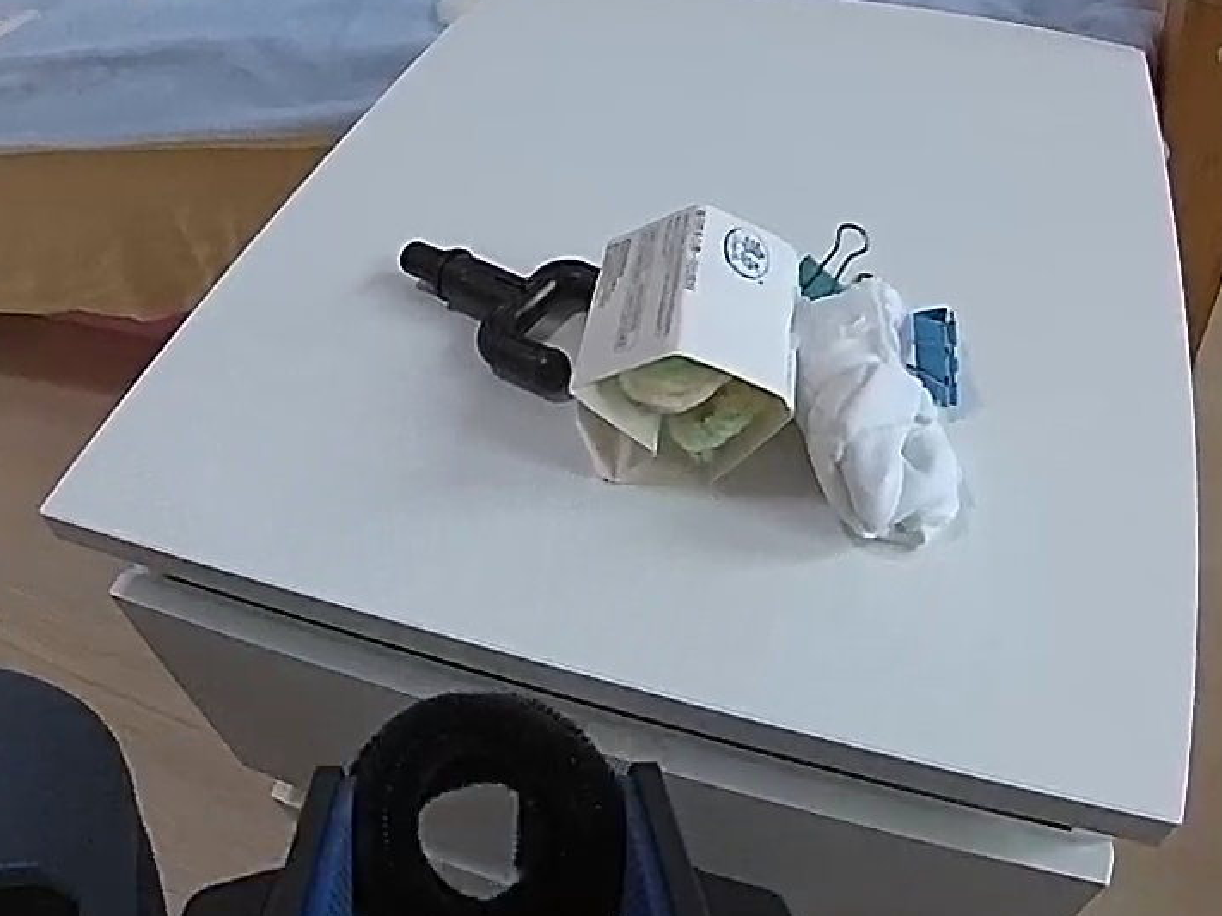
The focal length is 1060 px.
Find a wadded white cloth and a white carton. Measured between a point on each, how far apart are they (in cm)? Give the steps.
Wadded white cloth: at (884, 461), depth ~ 24.5 cm
White carton: at (693, 282), depth ~ 26.7 cm
Gap across the image ~ 6.4 cm
Depth gap = 26.7 - 24.5 = 2.2 cm
Distance = sqrt(gap across the image**2 + depth gap**2) = sqrt(6.4**2 + 2.2**2) = 6.8 cm
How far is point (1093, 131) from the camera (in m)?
0.359
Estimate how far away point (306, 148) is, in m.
0.689
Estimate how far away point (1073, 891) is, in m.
0.250
